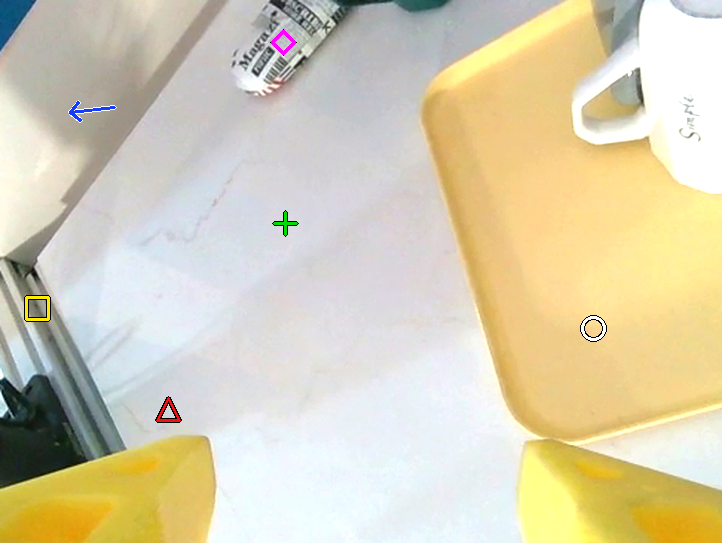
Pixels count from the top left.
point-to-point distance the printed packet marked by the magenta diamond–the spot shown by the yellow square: 39.7 cm
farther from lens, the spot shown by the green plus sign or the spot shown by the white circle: The spot shown by the green plus sign
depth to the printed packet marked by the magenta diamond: 50.2 cm
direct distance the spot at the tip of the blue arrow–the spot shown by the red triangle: 40.3 cm
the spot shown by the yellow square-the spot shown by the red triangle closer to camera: The spot shown by the red triangle
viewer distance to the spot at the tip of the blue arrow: 66.8 cm
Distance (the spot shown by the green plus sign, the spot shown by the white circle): 24.9 cm
